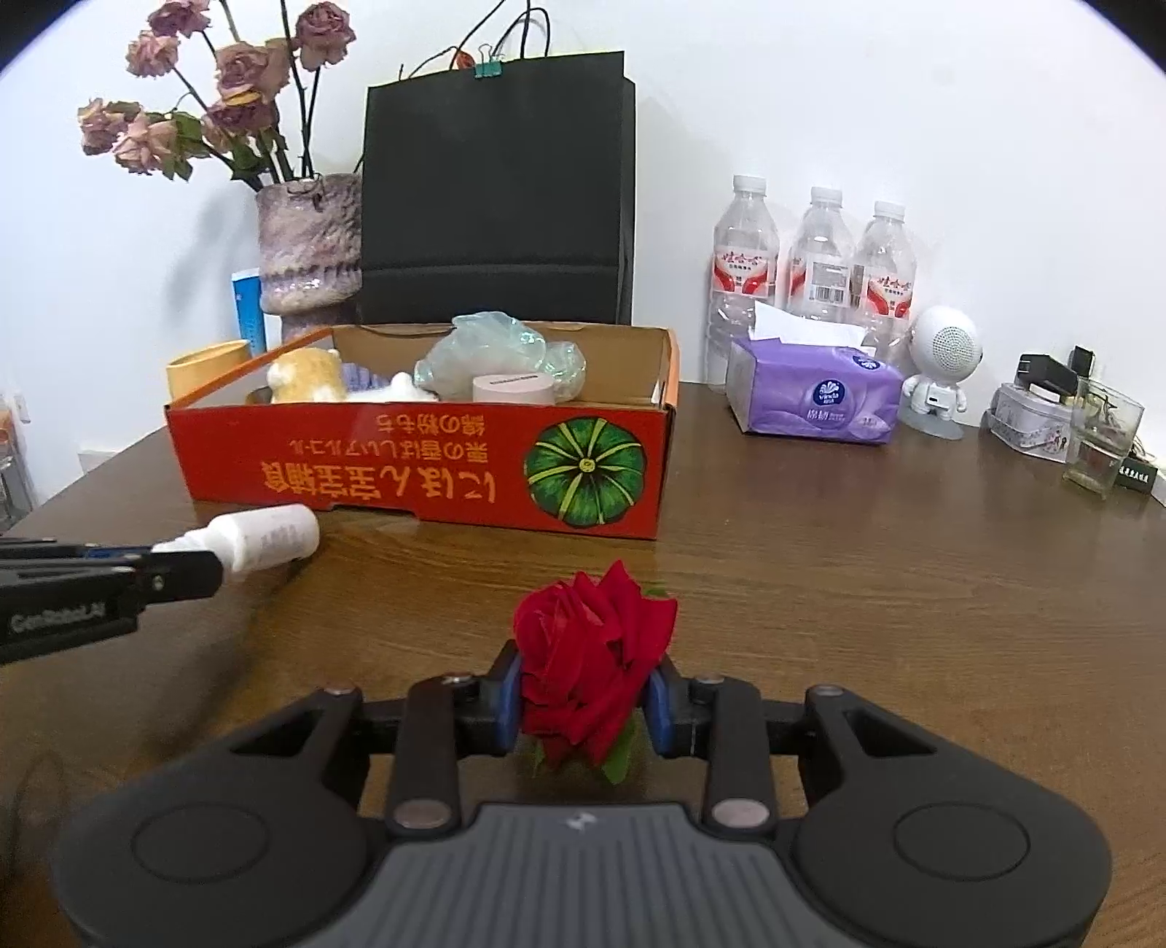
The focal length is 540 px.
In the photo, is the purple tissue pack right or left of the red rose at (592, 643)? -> right
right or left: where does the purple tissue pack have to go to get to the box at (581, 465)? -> left
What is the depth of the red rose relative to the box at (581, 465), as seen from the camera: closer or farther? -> closer
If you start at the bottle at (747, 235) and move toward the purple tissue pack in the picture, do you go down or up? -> down
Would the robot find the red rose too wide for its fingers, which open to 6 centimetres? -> no
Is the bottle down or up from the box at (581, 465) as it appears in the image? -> up
